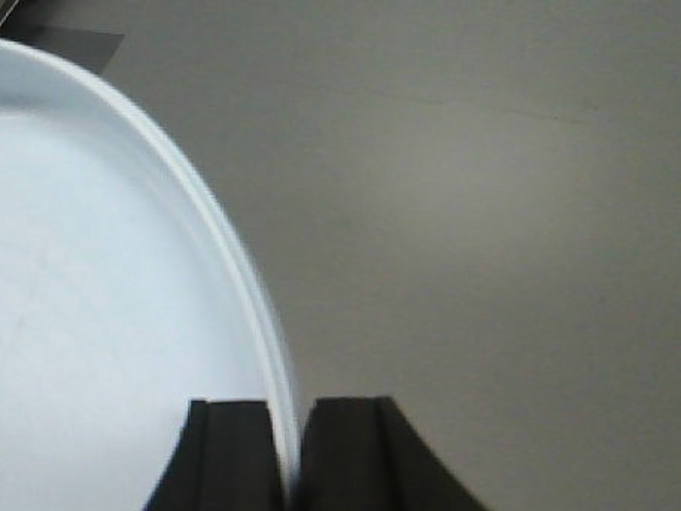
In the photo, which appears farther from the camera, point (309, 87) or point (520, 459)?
point (309, 87)

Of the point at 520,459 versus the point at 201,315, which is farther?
the point at 520,459

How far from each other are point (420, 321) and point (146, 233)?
1136 millimetres

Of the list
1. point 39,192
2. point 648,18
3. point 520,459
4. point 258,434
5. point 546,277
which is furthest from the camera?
point 648,18

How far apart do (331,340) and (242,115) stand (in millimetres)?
701

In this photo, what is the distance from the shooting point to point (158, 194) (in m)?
0.177

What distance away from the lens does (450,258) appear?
138.4 cm

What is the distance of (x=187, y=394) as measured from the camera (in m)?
0.224

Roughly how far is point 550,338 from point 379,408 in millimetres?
1193

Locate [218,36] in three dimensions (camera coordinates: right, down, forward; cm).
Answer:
(-33.7, -60.6, 201.5)

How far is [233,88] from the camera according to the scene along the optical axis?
186.0 cm

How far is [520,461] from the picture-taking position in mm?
1142

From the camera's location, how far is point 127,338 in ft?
0.921

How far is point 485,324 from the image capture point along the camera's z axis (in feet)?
4.230

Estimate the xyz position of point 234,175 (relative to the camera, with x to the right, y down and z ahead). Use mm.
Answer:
(-242, -185, 1675)

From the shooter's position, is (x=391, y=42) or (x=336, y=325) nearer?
(x=336, y=325)

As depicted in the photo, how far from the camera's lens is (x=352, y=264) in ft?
4.714

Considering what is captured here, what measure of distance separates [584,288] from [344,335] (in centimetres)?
41.7

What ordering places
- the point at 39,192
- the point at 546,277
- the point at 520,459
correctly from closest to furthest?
the point at 39,192, the point at 520,459, the point at 546,277

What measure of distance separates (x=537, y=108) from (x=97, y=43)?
124.3 cm

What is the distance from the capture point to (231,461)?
0.308 ft

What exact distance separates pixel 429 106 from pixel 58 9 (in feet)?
2.691

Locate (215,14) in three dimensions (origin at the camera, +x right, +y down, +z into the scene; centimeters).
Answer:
(-35.7, -69.1, 208.6)
